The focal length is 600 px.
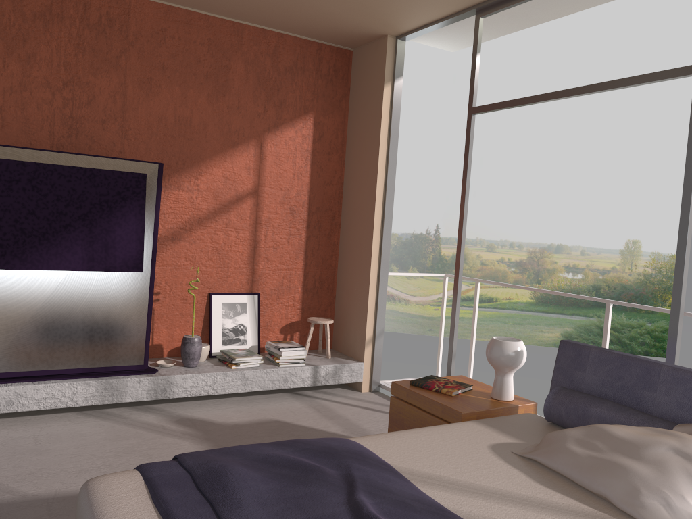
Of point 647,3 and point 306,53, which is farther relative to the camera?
point 647,3

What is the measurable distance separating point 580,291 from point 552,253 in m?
1.66

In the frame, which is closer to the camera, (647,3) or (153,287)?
(153,287)

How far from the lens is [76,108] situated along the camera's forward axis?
4523 mm

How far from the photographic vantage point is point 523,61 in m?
21.2

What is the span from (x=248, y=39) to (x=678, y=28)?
20.4 meters

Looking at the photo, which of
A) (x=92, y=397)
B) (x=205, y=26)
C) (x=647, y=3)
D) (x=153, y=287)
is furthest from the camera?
(x=647, y=3)

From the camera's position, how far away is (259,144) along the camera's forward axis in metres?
5.29

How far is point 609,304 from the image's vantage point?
4.25 m

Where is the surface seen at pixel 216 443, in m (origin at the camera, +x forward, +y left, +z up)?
(3.92, 0.85, -1.20)

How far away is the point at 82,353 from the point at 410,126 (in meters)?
19.0

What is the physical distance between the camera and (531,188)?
2137 centimetres

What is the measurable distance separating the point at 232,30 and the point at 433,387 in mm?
3468

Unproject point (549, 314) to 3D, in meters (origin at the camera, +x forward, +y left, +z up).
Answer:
(21.47, -7.27, -1.97)

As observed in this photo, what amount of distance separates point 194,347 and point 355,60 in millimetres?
3021

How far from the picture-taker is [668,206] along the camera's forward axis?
2071cm

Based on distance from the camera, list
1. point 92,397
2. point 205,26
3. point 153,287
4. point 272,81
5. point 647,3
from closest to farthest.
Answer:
point 92,397, point 153,287, point 205,26, point 272,81, point 647,3

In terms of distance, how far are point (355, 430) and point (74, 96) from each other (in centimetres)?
325

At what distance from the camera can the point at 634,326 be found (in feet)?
69.1

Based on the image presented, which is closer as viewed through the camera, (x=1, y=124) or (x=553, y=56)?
(x=1, y=124)

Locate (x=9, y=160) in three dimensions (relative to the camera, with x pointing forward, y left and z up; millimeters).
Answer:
(3985, 2236, 658)

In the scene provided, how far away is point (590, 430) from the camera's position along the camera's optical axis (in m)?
2.40

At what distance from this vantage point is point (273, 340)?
5.52 metres
